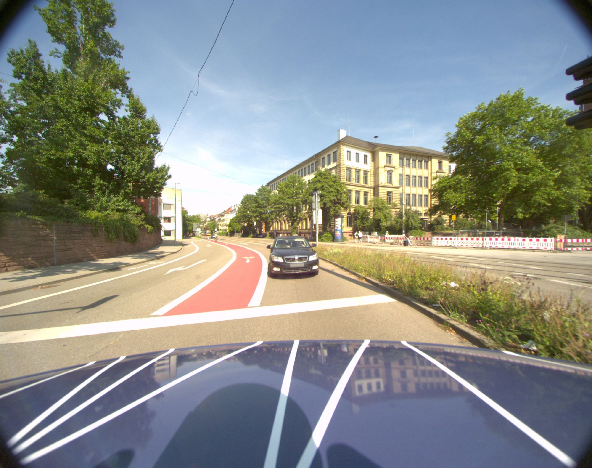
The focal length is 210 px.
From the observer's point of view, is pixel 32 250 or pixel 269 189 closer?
pixel 32 250

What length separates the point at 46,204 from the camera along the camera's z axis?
10.9 metres

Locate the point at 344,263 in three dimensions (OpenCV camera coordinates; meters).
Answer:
(2.02, 1.14, 8.86)

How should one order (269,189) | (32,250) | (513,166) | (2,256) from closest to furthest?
(2,256), (32,250), (513,166), (269,189)

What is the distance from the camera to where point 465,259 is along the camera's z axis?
39.8 ft

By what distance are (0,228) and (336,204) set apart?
33.5m

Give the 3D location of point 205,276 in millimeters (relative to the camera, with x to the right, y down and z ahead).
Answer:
(-3842, 1683, 8739)

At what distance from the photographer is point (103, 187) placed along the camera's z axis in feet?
64.6

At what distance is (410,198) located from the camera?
47250 millimetres

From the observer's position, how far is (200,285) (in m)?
7.10

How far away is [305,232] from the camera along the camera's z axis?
53.5 meters

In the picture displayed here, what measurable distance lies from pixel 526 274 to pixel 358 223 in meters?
33.1

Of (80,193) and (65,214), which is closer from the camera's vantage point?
(65,214)

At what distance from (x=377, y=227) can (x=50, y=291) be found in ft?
130

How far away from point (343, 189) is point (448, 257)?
22.4 metres

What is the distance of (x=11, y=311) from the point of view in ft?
16.6

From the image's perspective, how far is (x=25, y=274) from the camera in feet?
29.8

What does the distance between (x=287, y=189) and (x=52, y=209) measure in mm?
36310

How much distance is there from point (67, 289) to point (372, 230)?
38.3 metres

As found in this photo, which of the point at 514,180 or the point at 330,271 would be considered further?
the point at 514,180

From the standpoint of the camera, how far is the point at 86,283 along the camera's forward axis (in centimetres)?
820

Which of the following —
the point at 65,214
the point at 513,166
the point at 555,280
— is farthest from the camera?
the point at 513,166

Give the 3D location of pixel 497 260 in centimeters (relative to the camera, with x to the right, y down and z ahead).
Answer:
(1127, 136, 1172)
